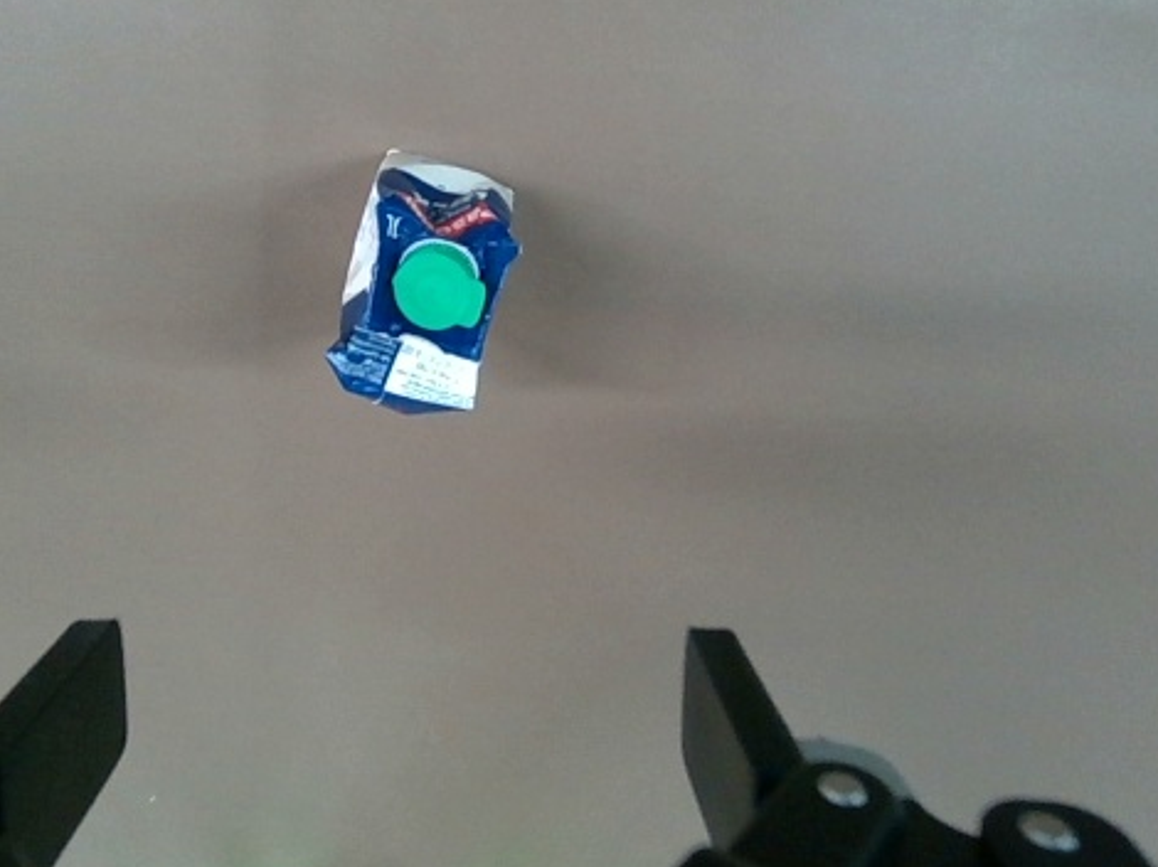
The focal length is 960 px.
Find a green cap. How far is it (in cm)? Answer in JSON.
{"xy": [439, 294], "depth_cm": 36.2}
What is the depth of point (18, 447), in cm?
58.7
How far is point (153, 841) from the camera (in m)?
0.659
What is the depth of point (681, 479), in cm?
59.4
